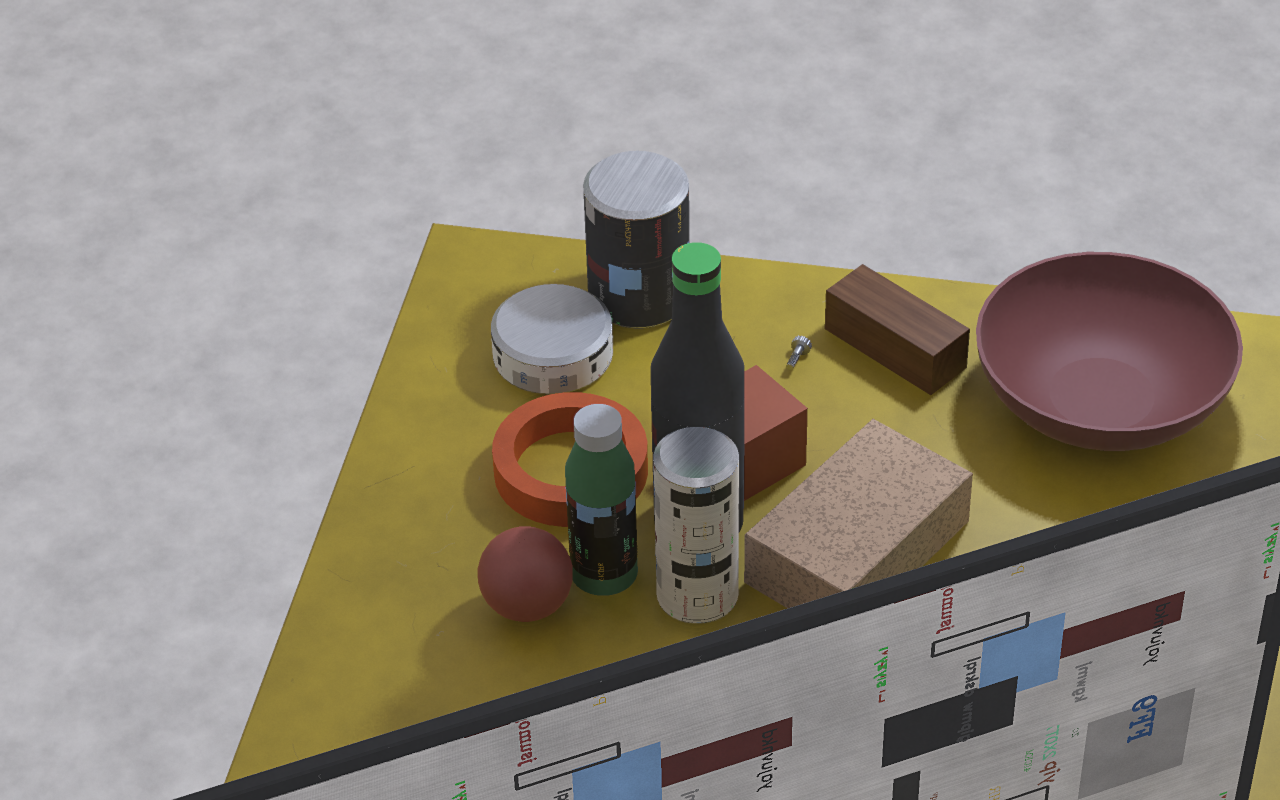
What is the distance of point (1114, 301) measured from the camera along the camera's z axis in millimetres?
2033

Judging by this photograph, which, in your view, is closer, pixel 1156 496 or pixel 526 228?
pixel 1156 496

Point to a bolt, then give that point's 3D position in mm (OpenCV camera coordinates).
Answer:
(799, 350), at (112, -35, 2025)

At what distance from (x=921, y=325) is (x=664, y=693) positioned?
0.819 metres

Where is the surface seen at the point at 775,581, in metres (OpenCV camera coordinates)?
(0.087, 0.117, 1.854)

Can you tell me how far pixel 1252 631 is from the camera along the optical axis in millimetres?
1358

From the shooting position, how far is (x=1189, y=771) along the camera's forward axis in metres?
1.419

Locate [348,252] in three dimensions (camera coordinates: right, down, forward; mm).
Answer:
(-350, -177, 3453)

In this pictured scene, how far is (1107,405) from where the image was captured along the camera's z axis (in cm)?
198.7

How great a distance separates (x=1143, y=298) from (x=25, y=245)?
5.972 ft

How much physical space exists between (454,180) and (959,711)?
90.67 inches

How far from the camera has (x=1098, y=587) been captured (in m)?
1.289

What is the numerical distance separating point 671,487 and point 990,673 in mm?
494

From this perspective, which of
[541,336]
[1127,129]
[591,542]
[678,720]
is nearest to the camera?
[678,720]

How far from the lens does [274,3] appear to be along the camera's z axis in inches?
150.35

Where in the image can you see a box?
(858,519)

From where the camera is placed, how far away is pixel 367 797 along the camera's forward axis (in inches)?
46.99

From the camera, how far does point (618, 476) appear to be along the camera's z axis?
71.15 inches
